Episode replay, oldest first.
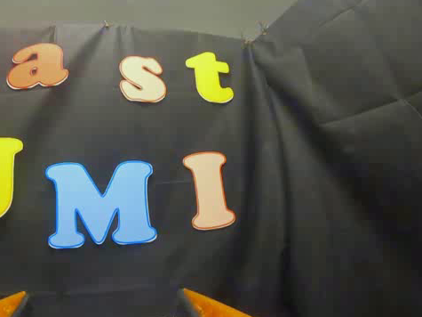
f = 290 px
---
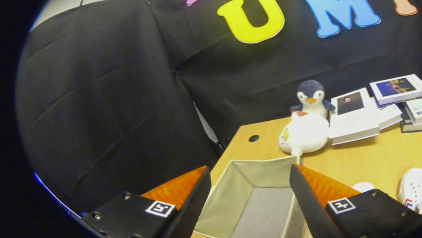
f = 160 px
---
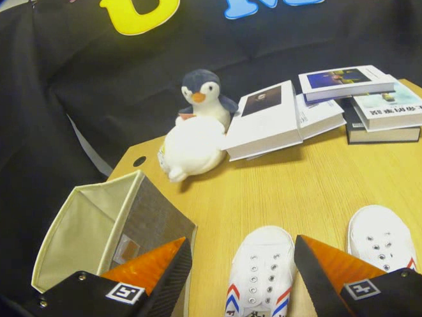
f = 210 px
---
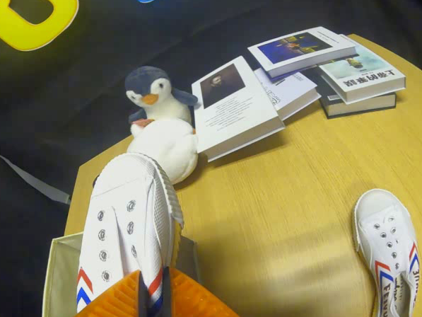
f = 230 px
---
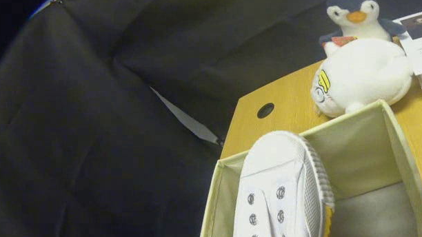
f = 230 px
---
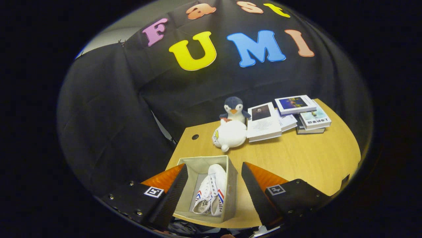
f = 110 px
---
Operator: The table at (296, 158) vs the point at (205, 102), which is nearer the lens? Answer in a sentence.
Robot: That's the table at (296, 158).
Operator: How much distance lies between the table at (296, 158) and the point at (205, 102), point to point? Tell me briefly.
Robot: Somewhere around 71.1 cm.
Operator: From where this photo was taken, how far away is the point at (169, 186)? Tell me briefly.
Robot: Maybe 8.8 cm.
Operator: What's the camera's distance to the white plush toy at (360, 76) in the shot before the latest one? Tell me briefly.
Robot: Maybe 28.1 cm.
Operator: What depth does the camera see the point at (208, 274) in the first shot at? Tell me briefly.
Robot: 91.9 cm or so.
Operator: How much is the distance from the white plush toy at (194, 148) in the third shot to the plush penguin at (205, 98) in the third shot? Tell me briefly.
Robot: Looks like 15.5 cm.
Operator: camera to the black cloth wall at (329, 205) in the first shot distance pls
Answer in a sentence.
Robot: I'd say 92.8 cm.
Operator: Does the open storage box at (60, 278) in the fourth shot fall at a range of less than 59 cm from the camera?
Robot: Yes
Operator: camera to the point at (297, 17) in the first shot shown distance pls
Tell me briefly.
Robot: 114.7 cm or so.
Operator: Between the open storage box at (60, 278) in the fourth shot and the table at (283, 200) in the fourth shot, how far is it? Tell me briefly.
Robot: About 38.9 cm apart.
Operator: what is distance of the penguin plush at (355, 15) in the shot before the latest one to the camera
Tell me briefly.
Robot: 31.3 cm from the camera.
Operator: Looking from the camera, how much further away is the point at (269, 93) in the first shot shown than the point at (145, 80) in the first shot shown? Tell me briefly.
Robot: 18.1 cm farther.
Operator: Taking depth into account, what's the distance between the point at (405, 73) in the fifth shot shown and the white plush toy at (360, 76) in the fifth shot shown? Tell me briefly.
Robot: Looks like 7.3 cm.
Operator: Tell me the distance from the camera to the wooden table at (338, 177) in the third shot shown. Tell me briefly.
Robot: Roughly 30.9 cm from the viewpoint.
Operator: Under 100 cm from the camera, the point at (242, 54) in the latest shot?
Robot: Yes
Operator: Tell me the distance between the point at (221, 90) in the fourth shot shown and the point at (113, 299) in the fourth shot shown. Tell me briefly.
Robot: About 49.3 cm apart.
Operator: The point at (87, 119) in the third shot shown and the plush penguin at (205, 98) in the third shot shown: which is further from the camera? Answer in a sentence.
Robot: The point at (87, 119) in the third shot shown, it's more distant.
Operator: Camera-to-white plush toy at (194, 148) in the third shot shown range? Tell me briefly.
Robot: Looks like 43.8 cm.
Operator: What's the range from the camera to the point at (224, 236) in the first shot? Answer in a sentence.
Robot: That's 98.0 cm.
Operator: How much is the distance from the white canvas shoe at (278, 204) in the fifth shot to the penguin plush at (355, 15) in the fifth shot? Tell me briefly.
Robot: Best guess: 39.4 cm.
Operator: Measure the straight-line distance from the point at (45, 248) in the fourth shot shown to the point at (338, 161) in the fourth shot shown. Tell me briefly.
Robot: 98.7 cm
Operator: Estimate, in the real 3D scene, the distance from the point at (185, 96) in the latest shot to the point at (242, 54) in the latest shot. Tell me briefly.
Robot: Roughly 54.1 cm in a straight line.
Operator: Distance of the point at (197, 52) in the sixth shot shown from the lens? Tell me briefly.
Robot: Estimated at 55.8 cm.
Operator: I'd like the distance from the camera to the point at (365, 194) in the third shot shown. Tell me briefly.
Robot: Close to 26.0 cm.
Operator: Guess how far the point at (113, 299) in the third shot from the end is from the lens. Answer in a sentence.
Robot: It's about 8.7 cm away.
